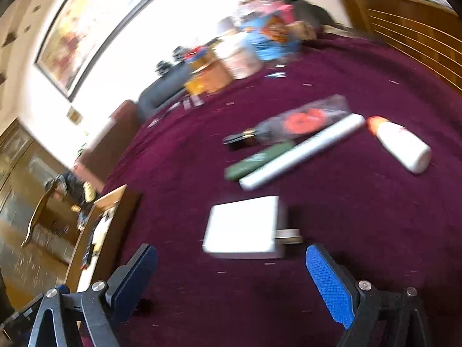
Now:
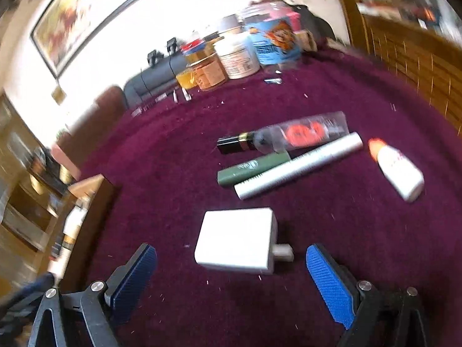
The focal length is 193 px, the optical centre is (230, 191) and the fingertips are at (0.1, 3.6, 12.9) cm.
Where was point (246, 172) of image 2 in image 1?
[252, 165]
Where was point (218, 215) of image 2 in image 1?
[224, 208]
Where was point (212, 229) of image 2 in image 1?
[220, 221]
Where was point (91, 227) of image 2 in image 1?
[117, 235]
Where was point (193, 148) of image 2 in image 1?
[206, 150]
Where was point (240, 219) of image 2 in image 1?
[245, 208]
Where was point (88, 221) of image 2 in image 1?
[113, 228]
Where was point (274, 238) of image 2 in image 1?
[281, 223]
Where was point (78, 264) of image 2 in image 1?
[107, 271]
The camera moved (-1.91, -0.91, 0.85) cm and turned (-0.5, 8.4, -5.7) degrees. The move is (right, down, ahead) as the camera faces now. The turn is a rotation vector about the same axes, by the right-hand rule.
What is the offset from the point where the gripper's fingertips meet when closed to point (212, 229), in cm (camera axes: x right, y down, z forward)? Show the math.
Match in image 1: (220, 221)
Lens distortion: small
Without the rotation = (220, 221) rotated by (0.5, -8.4, 5.7) degrees = (188, 217)
Shift in x = 188 - 212 = -24 px
Pixels from centre = 188 - 230 = -42 px
Depth = (focal length * move right - pixels from centre * move ahead) / shift = (193 * (-1.91) - (-42) * 0.85) / (-24) = (-368.63 - (-35.7)) / (-24) = -332.93 / (-24) = 13.9 cm
Right of the camera = (x - centre x) * depth / focal length = (212 - 230) * 13.9 / 193 = -1.3 cm
Down from the camera = (y - centre y) * depth / focal length = (229 - 191) * 13.9 / 193 = 2.7 cm
Offset = (right, down, depth) - fingertips = (-1.3, 2.7, 13.9) - (0.1, 3.6, 12.9) = (-1.4, -0.9, 1.0) cm
Between the fingers? maybe
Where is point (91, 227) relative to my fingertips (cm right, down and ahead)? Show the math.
Match in image 1: (117, 235)
Lens distortion: too large to triangulate
Estimated depth ≈ 25.4 cm
Right of the camera ≈ -22.9 cm
Down from the camera ≈ 6.0 cm
Offset = (right, down, depth) - fingertips = (-22.9, 6.0, 25.4) - (0.1, 3.6, 12.9) = (-23.0, 2.4, 12.5) cm
Between the fingers? no
